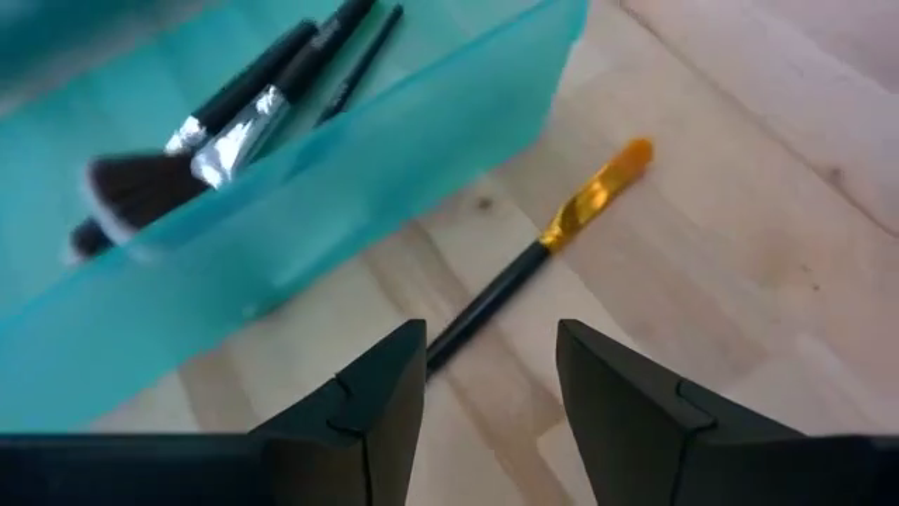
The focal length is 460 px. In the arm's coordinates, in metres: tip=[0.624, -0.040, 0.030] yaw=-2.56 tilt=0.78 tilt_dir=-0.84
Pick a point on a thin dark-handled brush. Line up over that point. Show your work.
Thin dark-handled brush: at (495, 294)
Spot straight below the gripper: (503, 366)
Offset right in the image: about -0.002 m
Offset up in the image: about 0.023 m
Image right, in the arm's axes = (cos(yaw), sin(yaw)) = (cos(-2.56), sin(-2.56)) = (-0.836, -0.549)
Image up, in the arm's axes = (-sin(yaw), cos(yaw)) = (0.549, -0.836)
Move = offset right * image right + offset up * image up = -0.002 * (-0.836, -0.549) + 0.023 * (0.549, -0.836) = (0.014, -0.018) m
Target = tip + move = (0.624, -0.040) + (0.014, -0.018) = (0.638, -0.058) m
Length of the move = sqrt(0.014^2 + (-0.018)^2) = 0.023 m
Lined up to begin with (within 0.02 m)? 0.023 >= 0.02, so no
